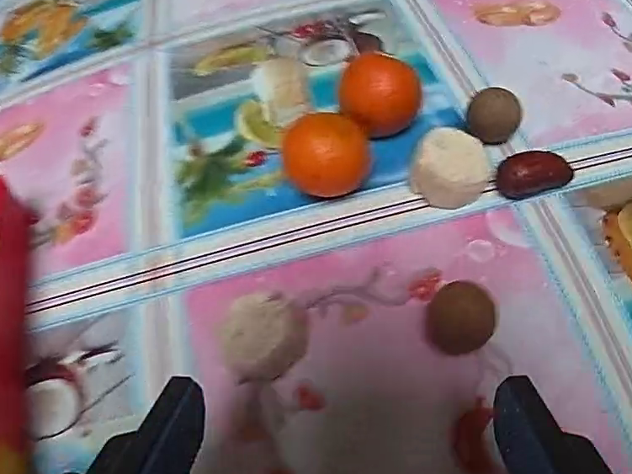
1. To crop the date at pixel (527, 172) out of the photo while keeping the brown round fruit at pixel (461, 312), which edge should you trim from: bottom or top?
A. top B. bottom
A
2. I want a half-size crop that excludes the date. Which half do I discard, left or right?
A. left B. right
B
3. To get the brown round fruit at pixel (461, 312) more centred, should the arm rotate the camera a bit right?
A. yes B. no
A
